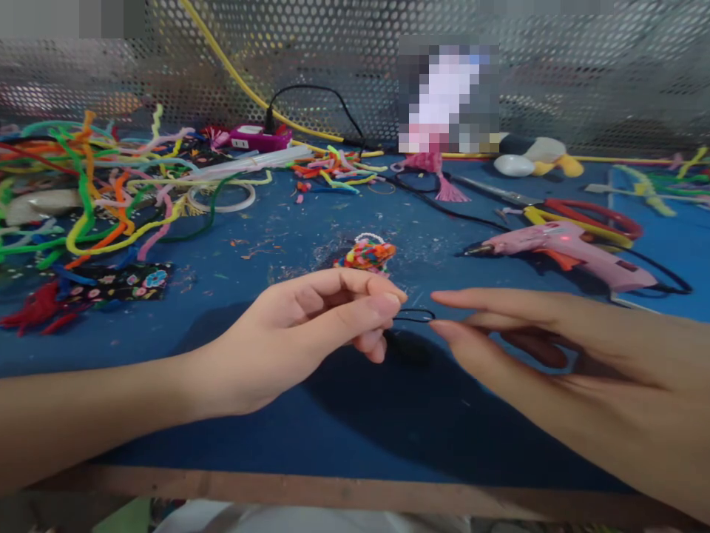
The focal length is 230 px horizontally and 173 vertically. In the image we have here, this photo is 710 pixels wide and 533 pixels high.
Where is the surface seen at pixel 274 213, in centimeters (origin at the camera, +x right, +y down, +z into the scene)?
(-10.1, -8.8, 27.7)

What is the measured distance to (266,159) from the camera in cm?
34.5

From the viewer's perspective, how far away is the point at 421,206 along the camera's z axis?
1.124 feet

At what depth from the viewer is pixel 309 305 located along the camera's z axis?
0.136 meters

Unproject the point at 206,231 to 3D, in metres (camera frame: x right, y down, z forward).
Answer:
(-0.168, -0.052, 0.233)

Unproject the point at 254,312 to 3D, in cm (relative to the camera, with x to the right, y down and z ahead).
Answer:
(-5.8, 3.6, 12.5)

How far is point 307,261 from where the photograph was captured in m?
0.239

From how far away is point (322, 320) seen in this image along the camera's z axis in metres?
0.114

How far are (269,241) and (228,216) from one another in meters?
0.074

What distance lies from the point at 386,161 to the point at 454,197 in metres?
0.144

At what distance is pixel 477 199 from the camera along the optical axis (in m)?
0.373

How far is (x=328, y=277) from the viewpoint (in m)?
0.141

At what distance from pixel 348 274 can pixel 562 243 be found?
0.861ft

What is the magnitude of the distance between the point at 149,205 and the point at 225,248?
5.52 inches

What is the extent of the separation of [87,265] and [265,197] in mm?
221

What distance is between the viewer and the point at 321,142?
0.424 m

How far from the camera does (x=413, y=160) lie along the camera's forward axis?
39.3cm
